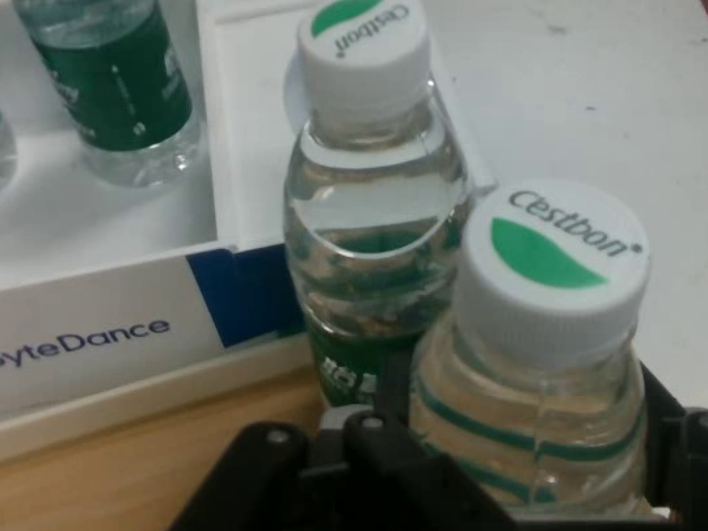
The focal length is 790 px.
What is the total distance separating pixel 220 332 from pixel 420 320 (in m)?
0.125

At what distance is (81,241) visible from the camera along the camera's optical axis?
41.0cm

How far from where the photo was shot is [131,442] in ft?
1.107

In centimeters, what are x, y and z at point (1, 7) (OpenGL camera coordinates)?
(-18.1, 13.3, -41.5)

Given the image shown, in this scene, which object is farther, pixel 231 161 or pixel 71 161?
pixel 71 161

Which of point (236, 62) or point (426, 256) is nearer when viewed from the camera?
point (426, 256)

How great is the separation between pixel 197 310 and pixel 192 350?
28 mm

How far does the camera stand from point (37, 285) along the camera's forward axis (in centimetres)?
29.8

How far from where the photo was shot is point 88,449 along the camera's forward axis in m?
0.338

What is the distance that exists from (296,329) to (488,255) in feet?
0.700

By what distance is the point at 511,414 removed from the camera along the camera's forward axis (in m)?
0.148

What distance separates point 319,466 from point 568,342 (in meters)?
0.047

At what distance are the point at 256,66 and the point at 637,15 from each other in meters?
0.256

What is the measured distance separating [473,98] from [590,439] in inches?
12.99

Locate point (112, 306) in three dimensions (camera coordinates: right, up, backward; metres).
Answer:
(-0.094, -0.016, -0.313)

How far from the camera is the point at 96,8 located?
0.343 m

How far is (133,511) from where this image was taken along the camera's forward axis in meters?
0.320

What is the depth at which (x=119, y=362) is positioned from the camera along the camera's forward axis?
0.340 m

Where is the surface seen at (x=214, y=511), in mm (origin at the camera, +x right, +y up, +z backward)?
(-19, -33, -109)

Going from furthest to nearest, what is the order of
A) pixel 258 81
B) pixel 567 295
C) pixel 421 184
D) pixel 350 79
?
pixel 258 81, pixel 421 184, pixel 350 79, pixel 567 295

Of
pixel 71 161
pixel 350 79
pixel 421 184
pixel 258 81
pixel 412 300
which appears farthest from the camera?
pixel 71 161

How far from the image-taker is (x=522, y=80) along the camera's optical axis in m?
0.455

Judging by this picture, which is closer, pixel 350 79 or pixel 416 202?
pixel 350 79
